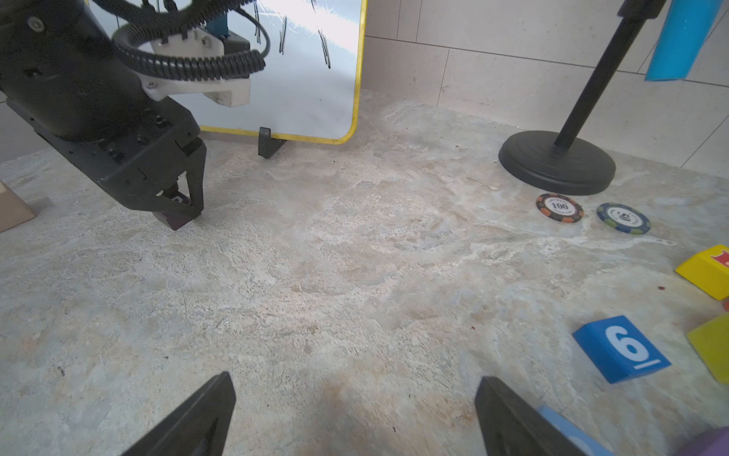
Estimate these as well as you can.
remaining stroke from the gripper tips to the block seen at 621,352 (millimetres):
45
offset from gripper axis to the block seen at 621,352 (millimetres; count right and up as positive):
(156, -32)
